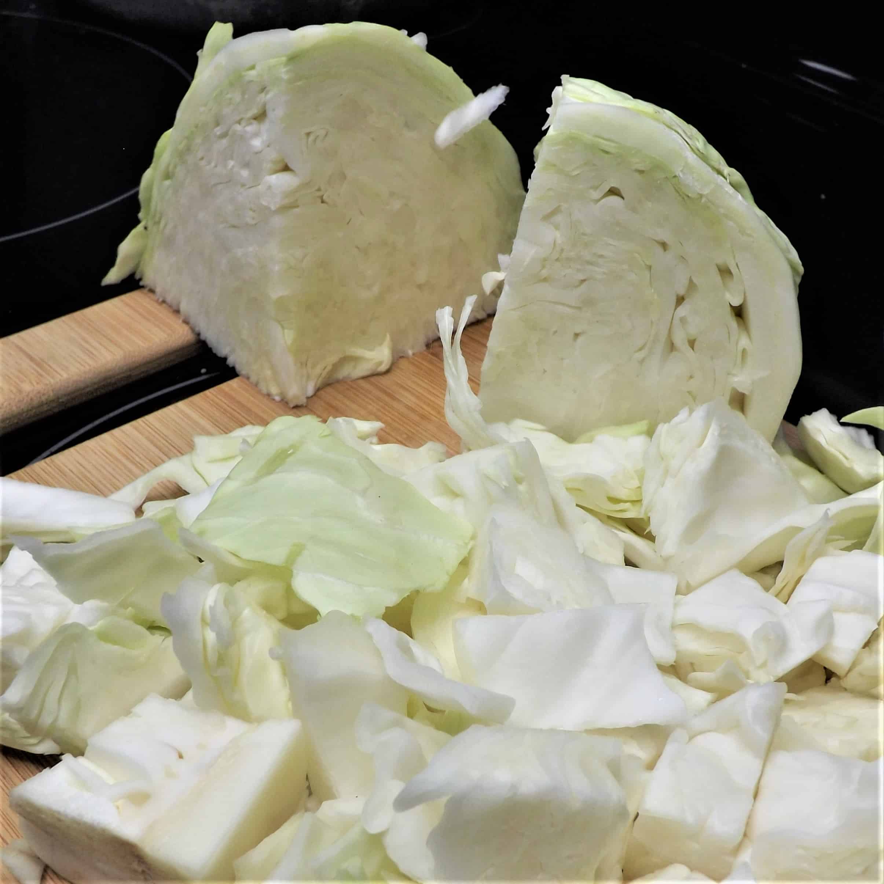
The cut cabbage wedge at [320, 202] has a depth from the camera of 0.437 meters.
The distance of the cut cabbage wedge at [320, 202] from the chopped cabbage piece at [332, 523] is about 0.131 meters.
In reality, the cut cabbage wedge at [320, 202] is 0.133 meters wide.
